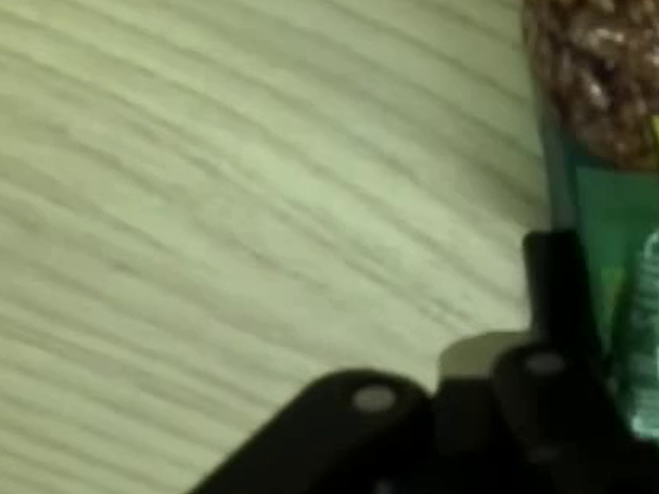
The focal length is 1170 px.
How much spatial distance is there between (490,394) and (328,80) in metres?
0.07

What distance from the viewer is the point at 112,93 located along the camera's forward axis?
184 mm

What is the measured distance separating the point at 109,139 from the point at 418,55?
0.168 ft

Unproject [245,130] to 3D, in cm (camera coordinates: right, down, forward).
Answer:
(-1.3, -1.8, 18.1)

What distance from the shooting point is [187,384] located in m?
0.20

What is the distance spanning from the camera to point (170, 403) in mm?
201

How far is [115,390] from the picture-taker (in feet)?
0.66

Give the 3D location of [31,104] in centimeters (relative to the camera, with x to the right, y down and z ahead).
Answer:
(-4.6, -2.2, 18.8)

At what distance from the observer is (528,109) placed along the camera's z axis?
0.552 feet

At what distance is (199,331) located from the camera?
19.5cm

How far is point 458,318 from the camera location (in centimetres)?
18.3

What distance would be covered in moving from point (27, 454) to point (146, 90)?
70 millimetres

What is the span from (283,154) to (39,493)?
0.258 ft

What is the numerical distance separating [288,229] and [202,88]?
0.083 feet

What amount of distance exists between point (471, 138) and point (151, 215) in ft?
0.17

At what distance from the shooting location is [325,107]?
17.6 centimetres

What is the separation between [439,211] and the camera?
177 millimetres

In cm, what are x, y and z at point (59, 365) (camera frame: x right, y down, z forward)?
(-4.4, 1.9, 20.3)
